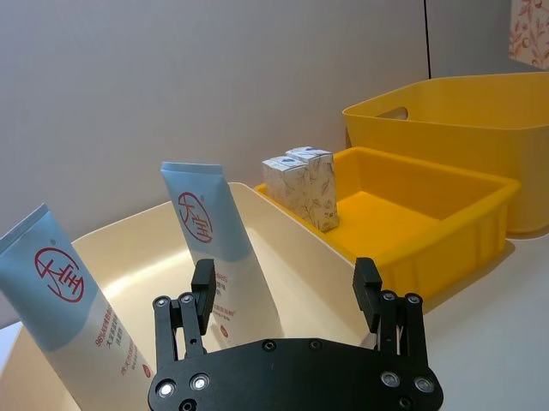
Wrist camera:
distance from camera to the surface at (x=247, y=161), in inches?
Somewhere near 19.4 in.
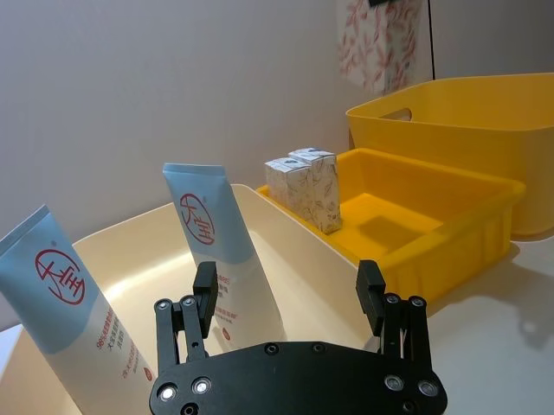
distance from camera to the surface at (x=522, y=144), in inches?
Somewhere near 11.3 in.
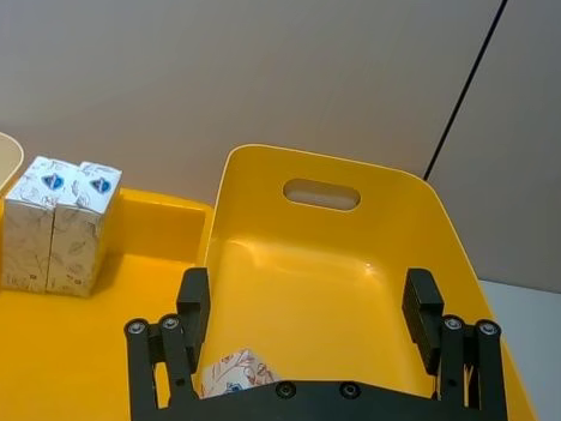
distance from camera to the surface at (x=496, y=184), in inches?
Somewhere near 18.7 in.
